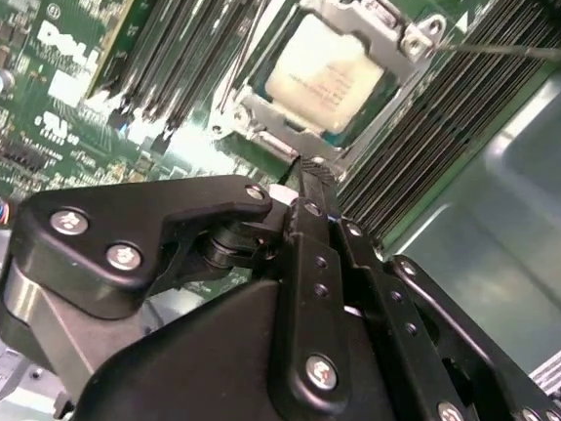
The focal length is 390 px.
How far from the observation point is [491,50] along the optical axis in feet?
0.577

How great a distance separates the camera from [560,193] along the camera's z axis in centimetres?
15.6

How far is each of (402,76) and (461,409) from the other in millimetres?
147

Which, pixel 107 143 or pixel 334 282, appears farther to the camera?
pixel 107 143

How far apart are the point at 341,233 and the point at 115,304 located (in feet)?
0.265

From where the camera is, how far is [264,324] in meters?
0.079

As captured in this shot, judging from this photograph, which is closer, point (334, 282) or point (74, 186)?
point (334, 282)

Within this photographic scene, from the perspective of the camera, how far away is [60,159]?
19.1 cm

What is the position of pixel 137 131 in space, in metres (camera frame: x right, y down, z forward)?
(-0.063, -0.035, 0.168)

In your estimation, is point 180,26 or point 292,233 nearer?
point 292,233

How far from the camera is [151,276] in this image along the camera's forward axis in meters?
0.073

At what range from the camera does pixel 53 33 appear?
0.163 m

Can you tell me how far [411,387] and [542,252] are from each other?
11.1cm

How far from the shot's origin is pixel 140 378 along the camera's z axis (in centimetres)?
5.8

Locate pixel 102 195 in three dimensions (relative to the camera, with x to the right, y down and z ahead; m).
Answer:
(-0.038, -0.003, 0.083)

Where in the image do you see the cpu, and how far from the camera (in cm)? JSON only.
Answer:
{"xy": [327, 80], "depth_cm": 17.2}

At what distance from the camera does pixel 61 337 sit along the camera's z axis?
2.62 inches

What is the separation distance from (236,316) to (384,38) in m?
0.143
